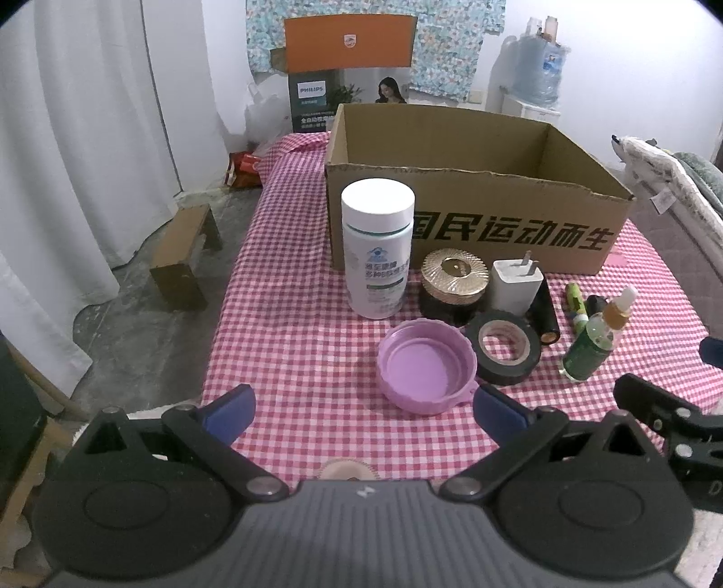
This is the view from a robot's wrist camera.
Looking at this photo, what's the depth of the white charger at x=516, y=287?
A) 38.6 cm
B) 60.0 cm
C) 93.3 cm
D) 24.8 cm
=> D) 24.8 cm
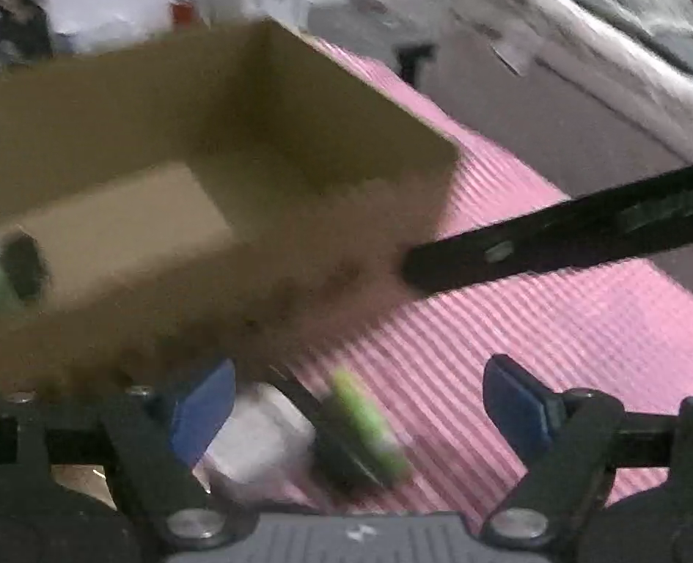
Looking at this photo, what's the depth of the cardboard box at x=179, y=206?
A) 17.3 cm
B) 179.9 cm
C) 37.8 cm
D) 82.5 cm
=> C) 37.8 cm
